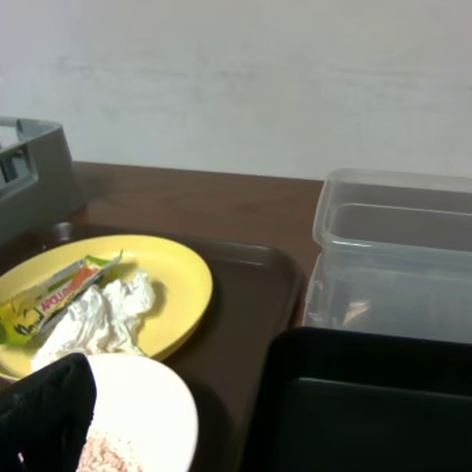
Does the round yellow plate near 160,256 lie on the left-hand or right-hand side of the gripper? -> With respect to the fingers, the round yellow plate near 160,256 is located on the left.
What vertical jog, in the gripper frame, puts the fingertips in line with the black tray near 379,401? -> The TCP, moving up or down in the tool frame to center on the black tray near 379,401, needs to go 150 mm down.
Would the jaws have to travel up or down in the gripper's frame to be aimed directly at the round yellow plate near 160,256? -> In the gripper frame, pointing straight at the round yellow plate near 160,256 requires the gripper to move down.
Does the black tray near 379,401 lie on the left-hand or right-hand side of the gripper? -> With respect to the fingers, the black tray near 379,401 is located on the right.
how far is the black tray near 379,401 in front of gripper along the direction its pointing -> The gripper's remaining advance to be level with the black tray near 379,401 is 142 mm.
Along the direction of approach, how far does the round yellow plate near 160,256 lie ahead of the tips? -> The along-axis distance from the fingertips to the round yellow plate near 160,256 works out to 290 mm.
